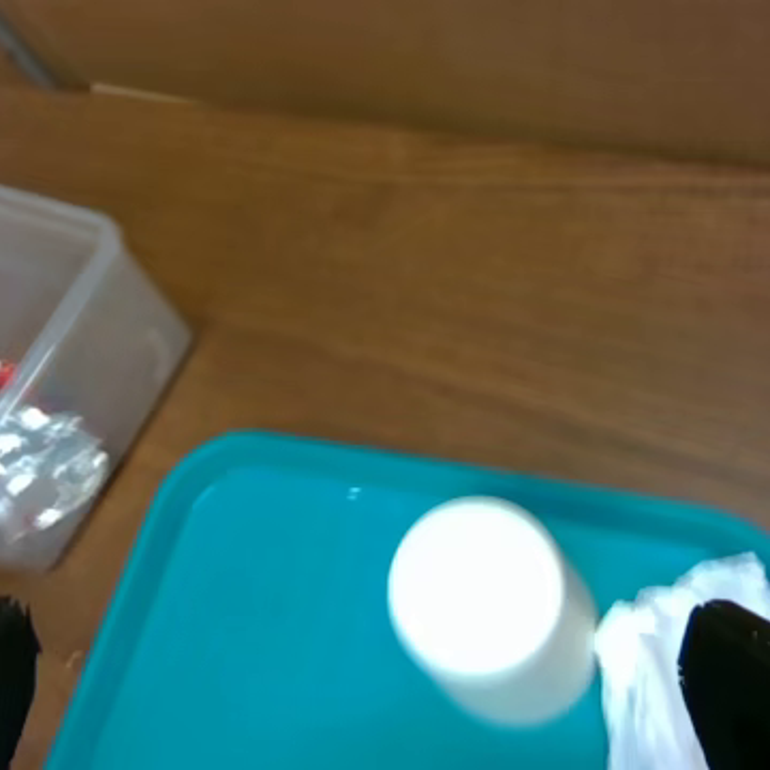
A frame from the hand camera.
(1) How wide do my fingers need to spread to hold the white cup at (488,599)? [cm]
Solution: I'd put it at 5.6 centimetres.
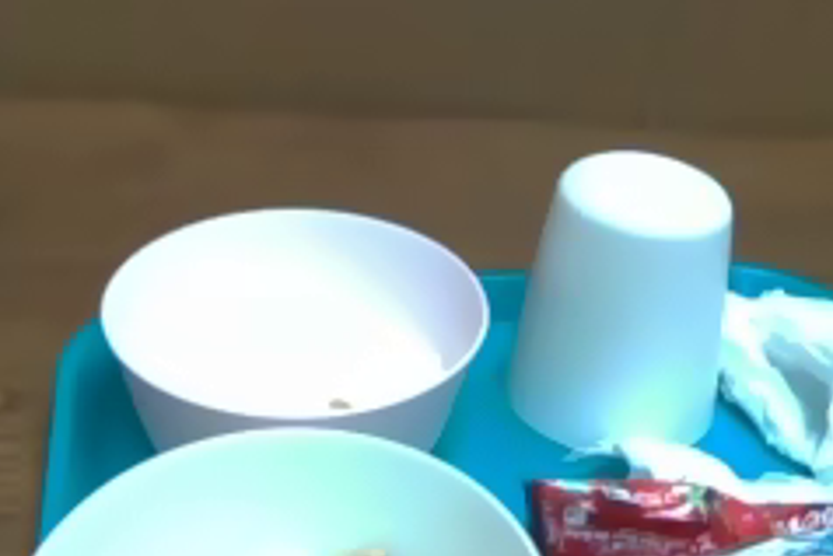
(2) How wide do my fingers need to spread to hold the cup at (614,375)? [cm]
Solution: I'd put it at 6.4 centimetres.
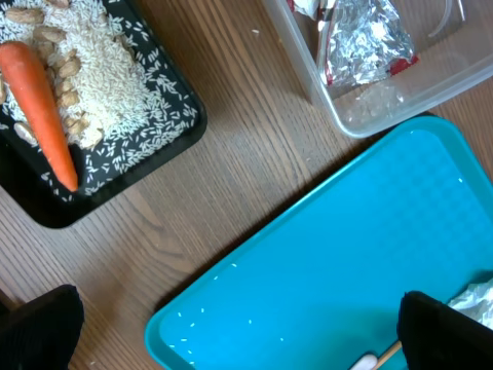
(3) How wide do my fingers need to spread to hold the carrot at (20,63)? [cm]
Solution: I'd put it at 2.5 centimetres.
